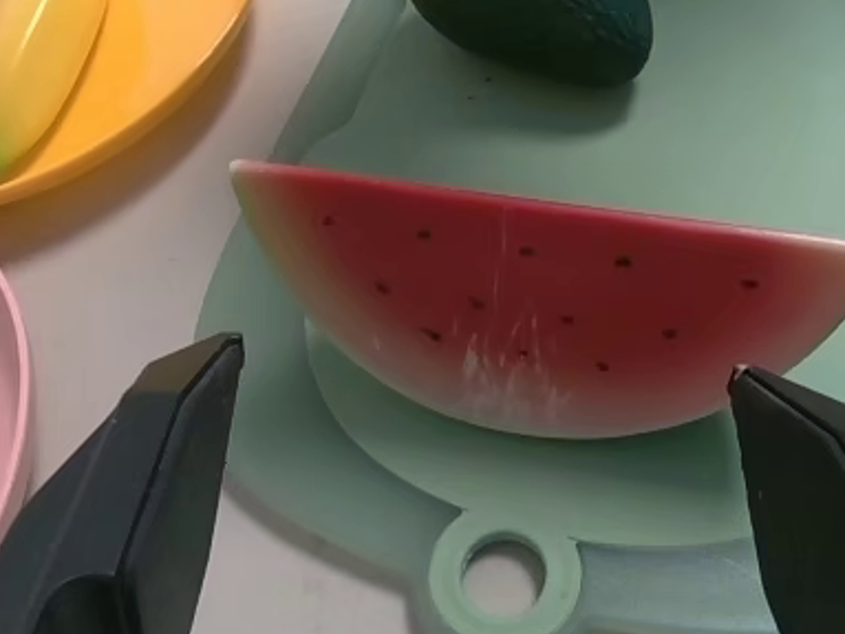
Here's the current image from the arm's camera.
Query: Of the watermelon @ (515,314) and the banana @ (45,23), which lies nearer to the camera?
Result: watermelon
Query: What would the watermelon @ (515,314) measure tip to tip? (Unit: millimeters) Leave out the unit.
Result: 111
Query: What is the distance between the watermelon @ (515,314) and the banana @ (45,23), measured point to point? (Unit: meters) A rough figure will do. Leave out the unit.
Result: 0.22
